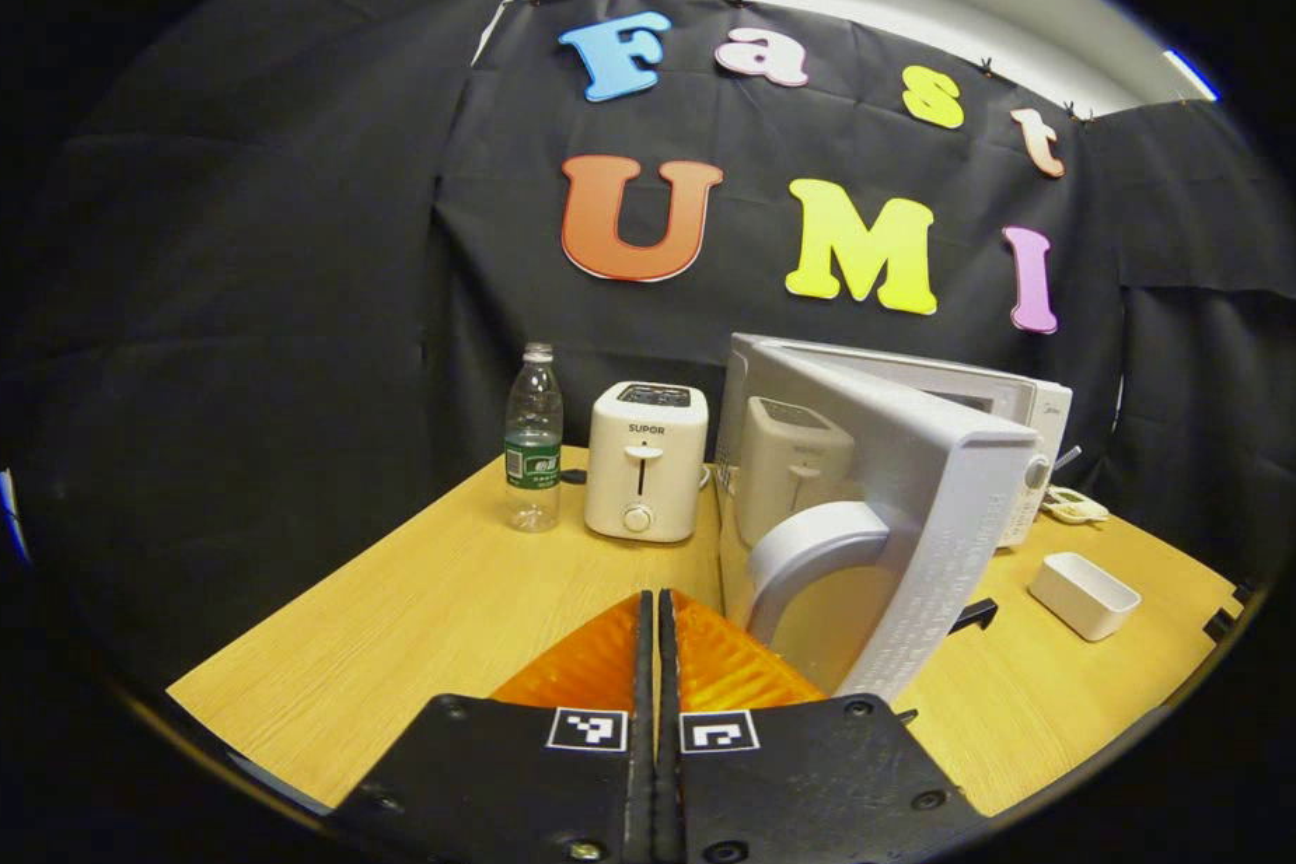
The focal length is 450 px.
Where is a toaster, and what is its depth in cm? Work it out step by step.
Pixel: (648, 478)
Edges: (589, 458), (702, 467)
Span in the image = √((702 − 589)² + (467 − 458)²) = 113 px
Actual span ≈ 11.4 cm
Depth = focal length × actual span ÷ span in the image = 450 × 11.4 ÷ 113 = 45.4 cm
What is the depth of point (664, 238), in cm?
78.8
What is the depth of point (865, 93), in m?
0.739
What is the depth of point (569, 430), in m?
0.816
